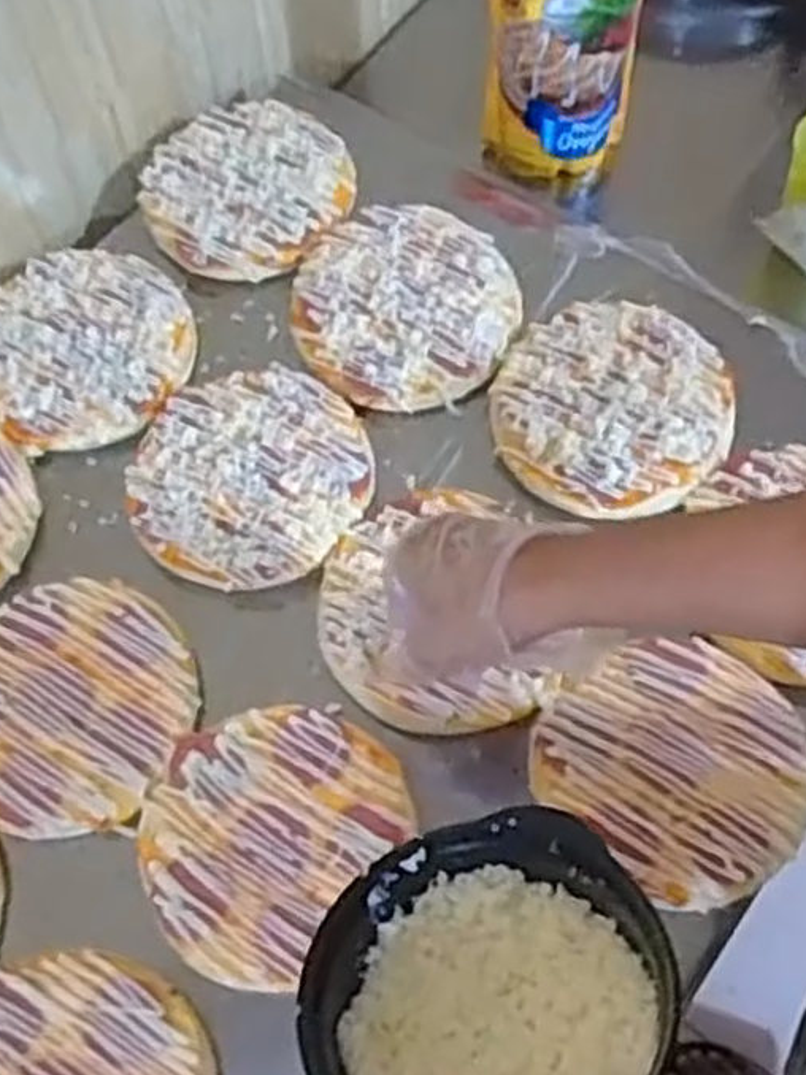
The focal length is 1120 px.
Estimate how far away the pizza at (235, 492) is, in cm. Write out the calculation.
Opposite edges: (124, 478), (375, 478)
Physical span ~ 15.7 cm
Span in the image = 375 - 124 = 251 px
Distance from the camera = focal length * physical span / span in the image = 1120 * 15.7 / 251 = 70.1 cm
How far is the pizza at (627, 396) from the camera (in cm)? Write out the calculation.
Opposite edges: (488, 410), (737, 410)
Physical span ~ 15.7 cm
Span in the image = 737 - 488 = 249 px
Distance from the camera = focal length * physical span / span in the image = 1120 * 15.7 / 249 = 70.6 cm
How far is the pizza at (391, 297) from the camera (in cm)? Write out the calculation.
Opposite edges: (289, 309), (523, 309)
Physical span ~ 15.5 cm
Span in the image = 523 - 289 = 234 px
Distance from the camera = focal length * physical span / span in the image = 1120 * 15.5 / 234 = 74.2 cm
